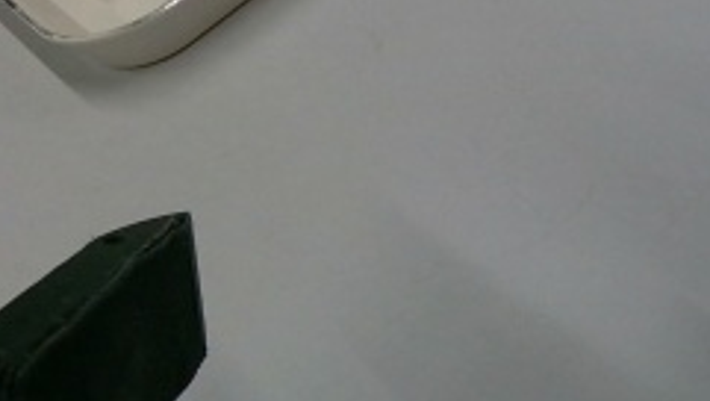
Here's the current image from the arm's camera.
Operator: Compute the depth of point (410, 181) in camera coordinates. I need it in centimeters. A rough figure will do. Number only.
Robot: 15
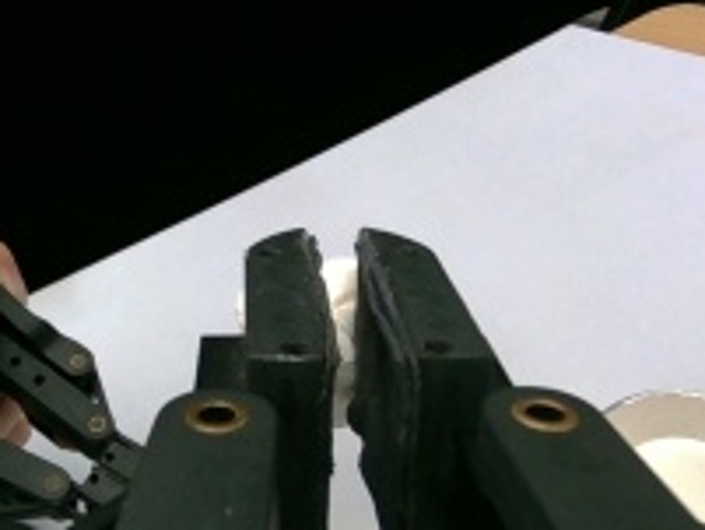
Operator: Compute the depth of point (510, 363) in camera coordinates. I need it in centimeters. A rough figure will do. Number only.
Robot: 35
